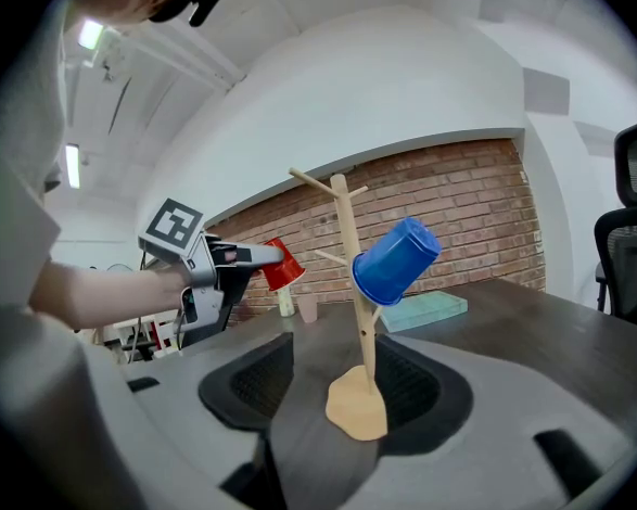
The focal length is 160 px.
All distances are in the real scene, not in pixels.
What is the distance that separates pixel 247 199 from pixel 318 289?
2.234 ft

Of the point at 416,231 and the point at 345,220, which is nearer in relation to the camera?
the point at 416,231

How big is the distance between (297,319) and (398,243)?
2.090 feet

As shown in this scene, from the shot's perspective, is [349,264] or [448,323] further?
[448,323]

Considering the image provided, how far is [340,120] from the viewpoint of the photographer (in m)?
0.673

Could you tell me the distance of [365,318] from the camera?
0.202 meters

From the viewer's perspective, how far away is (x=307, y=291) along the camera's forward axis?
916mm

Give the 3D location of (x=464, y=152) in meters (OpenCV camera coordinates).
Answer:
(0.707, -0.507, 0.542)

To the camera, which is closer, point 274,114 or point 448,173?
point 448,173

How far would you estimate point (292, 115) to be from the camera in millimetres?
787

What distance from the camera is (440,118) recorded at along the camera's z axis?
47.8cm

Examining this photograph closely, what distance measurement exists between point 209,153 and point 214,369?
65.71 inches

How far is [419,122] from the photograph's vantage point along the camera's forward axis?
1.708 ft

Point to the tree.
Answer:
[348, 265]

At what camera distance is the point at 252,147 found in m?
0.916

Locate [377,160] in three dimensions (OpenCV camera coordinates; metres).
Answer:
(0.294, -0.488, 0.735)

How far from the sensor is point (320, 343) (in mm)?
429

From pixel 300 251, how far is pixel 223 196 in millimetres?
691
